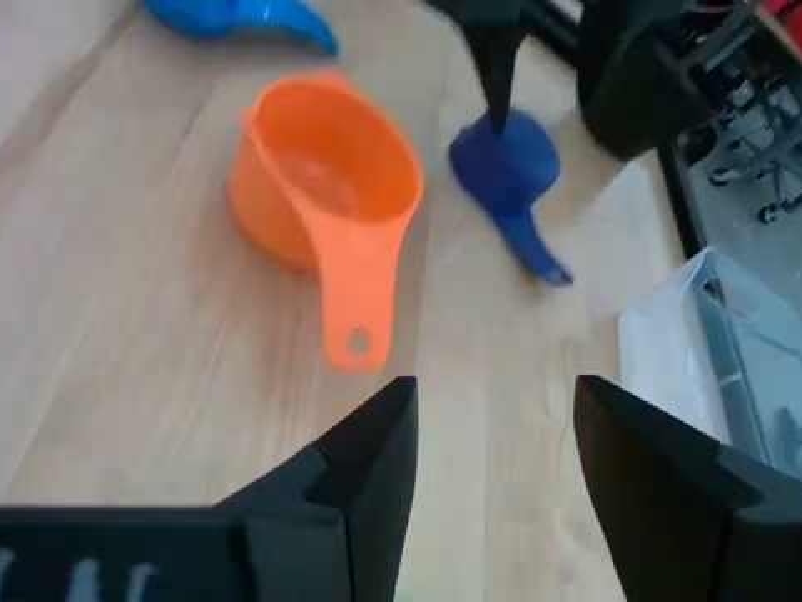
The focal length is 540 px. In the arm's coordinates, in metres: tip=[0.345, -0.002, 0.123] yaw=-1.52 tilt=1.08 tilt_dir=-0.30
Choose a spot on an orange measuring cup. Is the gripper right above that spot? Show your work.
Orange measuring cup: pixel (326, 183)
Where the gripper would land: (279, 527)
Error right in the image ~ -0.009 m, after correcting for the viewing angle (in raw pixels, the point is right of the landing spot)
Error up in the image ~ 0.169 m
Image right, in the arm's axes = (cos(yaw), sin(yaw)) = (cos(-1.52), sin(-1.52)) = (0.051, -0.999)
Image up, in the arm's axes = (-sin(yaw), cos(yaw)) = (0.999, 0.051)
Move = error right * image right + error up * image up = -0.009 * (0.051, -0.999) + 0.169 * (0.999, 0.051) = (0.168, 0.018) m
Target = tip + move = (0.345, -0.002) + (0.168, 0.018) = (0.513, 0.016) m
Distance to move = sqrt(0.168**2 + 0.018**2) = 0.169 m
Lined up (within 0.02 m)? 0.169 >= 0.02, so no
